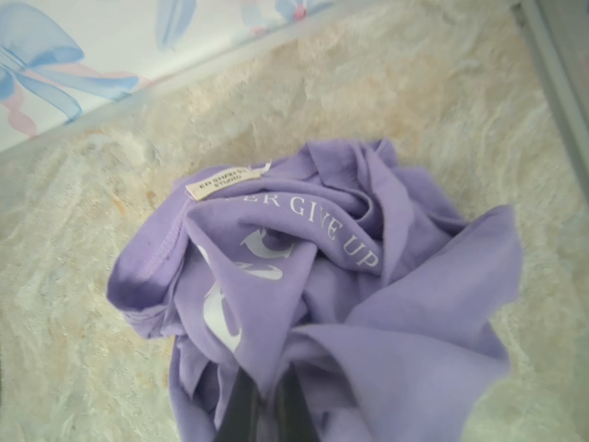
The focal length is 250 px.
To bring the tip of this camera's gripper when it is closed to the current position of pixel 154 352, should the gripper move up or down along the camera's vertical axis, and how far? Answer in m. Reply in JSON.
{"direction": "down", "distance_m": 0.080}

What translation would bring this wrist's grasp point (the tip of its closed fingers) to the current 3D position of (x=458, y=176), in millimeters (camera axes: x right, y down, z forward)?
(149, -85, 133)

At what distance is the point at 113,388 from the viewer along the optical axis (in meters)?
0.25

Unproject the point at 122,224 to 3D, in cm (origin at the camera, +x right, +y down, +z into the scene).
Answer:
(-19.7, 0.4, 26.1)

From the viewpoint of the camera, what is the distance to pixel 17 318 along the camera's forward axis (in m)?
0.27

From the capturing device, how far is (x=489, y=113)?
228mm

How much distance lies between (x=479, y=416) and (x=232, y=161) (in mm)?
291

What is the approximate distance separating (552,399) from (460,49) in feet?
0.88

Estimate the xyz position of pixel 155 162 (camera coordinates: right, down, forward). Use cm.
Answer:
(-15.8, -6.2, 26.2)

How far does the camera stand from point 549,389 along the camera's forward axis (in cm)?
20.8

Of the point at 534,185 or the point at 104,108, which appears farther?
the point at 104,108

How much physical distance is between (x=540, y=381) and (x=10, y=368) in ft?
1.77

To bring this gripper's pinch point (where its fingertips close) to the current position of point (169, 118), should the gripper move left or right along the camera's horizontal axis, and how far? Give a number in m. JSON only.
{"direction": "left", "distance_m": 0.130}

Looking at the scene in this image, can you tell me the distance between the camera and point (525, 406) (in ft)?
0.69

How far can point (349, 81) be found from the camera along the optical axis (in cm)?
24.4

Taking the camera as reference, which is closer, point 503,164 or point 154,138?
point 503,164

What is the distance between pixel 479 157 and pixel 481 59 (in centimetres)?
8.0

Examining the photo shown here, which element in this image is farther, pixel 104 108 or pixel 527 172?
pixel 104 108

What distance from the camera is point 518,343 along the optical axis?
0.698 feet

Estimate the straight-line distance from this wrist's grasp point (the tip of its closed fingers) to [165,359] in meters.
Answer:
0.21

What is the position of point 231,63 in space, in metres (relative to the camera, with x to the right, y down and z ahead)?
(-0.070, -0.160, 0.262)

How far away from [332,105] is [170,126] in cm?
17.6

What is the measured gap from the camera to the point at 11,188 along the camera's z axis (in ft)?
0.93

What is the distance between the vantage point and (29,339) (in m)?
0.26

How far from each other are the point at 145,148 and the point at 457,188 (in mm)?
313

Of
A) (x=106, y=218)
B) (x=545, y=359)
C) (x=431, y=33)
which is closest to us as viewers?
(x=545, y=359)

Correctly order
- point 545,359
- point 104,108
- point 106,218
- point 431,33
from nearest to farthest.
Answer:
point 545,359
point 431,33
point 106,218
point 104,108
